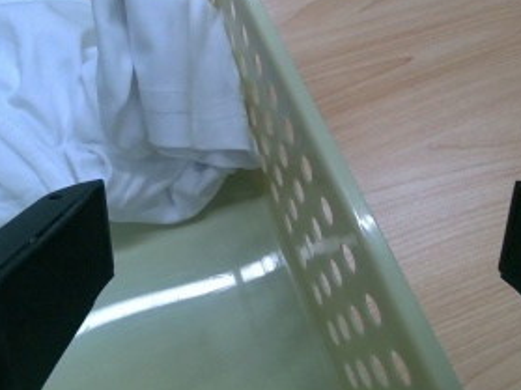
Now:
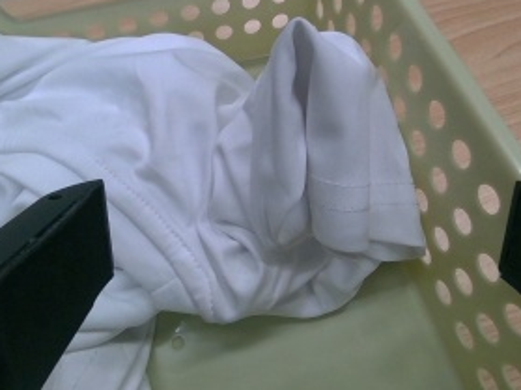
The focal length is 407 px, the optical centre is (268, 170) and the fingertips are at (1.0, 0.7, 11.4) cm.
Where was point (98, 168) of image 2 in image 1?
out of view
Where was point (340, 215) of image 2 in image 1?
[161, 116]
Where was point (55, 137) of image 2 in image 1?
out of view
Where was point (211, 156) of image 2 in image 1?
[75, 86]
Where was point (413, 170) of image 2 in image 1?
[246, 91]
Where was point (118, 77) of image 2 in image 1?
out of view
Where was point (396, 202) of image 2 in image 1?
[229, 115]
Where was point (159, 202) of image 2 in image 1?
[29, 125]
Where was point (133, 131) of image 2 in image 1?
[6, 67]
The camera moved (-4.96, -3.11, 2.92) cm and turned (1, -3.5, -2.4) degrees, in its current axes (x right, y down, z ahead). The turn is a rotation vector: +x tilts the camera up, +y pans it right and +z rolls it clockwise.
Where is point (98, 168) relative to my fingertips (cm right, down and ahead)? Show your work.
Match in image 1: out of view, so can't triangulate
Depth ≈ 14.4 cm
Right of the camera = (x − centre x) × depth / focal length = (98 − 268) × 14.4 / 407 = -6.0 cm
Down from the camera = (y − centre y) × depth / focal length = (168 − 170) × 14.4 / 407 = -0.1 cm
Offset = (right, down, depth) − fingertips = (-6.0, -0.1, 14.4) − (1.0, 0.7, 11.4) = (-7.0, -0.8, 3.0) cm
Between the fingers? no
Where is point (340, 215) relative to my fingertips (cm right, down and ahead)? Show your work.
Match in image 1: (161, 116)
Lens distortion: small
Without the rotation = (161, 116) rotated by (-1, 3.5, 2.4) degrees = (190, 120)
Parallax in x = 190 − 340 = -150 px
Pixels from centre = 190 − 268 = -78 px
Depth = (focal length × move right − pixels from centre × move ahead) / parallax = (407 × (-4.96) − (-78) × 2.92) / (-150) = (-2018.72 − (-227.76)) / (-150) = -1790.96 / (-150) = 11.9 cm
Right of the camera = (x − centre x) × depth / focal length = (340 − 268) × 11.9 / 407 = 2.1 cm
Down from the camera = (y − centre y) × depth / focal length = (215 − 170) × 11.9 / 407 = 1.3 cm
Offset = (right, down, depth) − fingertips = (2.1, 1.3, 11.9) − (1.0, 0.7, 11.4) = (1.1, 0.6, 0.5) cm
Between the fingers? yes
